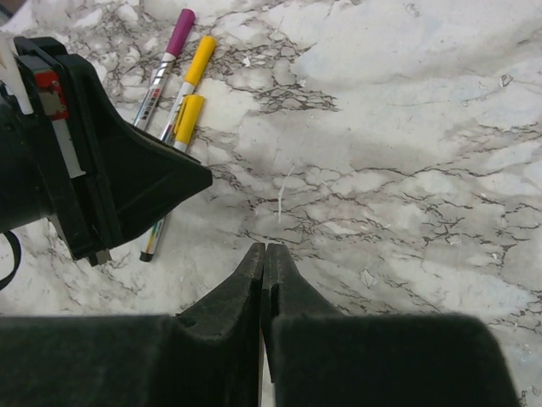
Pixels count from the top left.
Operator: Tell me the distance between pixel <141, 181> and pixel <69, 305>. I need it in centimeters. A rough figure will do. Just the number.
Robot: 19
Operator: Pixel <29, 290> is how far from pixel <295, 137> (centimeters)? A rough figure will do. Just the number.
Robot: 30
Operator: Now determine: pixel <29, 290> or pixel <141, 181>, which is farther from the camera?
Robot: pixel <29, 290>
Operator: What's farther from the viewpoint: pixel <538, 192> or pixel <69, 305>?
Robot: pixel <69, 305>
Operator: Check: pixel <95, 152> nearer than 9.1 cm to camera? (yes/no)
Robot: no
Operator: What's the distance between pixel <538, 192> and pixel <95, 152> (centimeters)? A rough figure will do. Just the number.
Robot: 23
